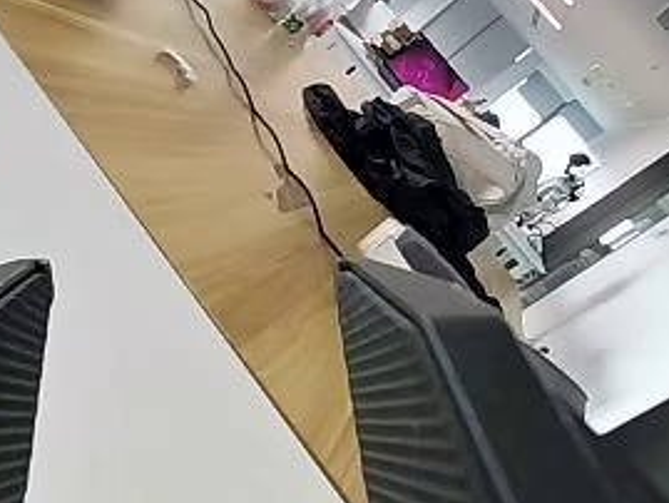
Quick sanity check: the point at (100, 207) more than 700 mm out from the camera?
No.
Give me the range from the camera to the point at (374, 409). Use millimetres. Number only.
88
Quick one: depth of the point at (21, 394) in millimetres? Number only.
84
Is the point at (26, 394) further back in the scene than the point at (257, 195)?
No.
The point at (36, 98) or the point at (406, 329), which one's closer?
point at (406, 329)
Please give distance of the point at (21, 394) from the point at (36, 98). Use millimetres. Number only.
371
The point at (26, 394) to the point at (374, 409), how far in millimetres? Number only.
41
